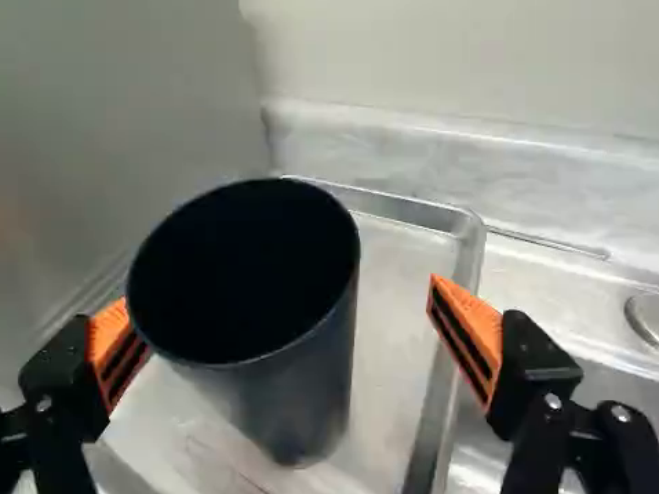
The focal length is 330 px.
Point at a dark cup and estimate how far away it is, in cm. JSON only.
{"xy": [241, 286], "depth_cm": 18.4}
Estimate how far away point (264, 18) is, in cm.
35.7
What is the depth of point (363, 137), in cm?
36.1
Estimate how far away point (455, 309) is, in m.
0.14
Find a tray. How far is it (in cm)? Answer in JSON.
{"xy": [170, 465], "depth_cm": 20.5}
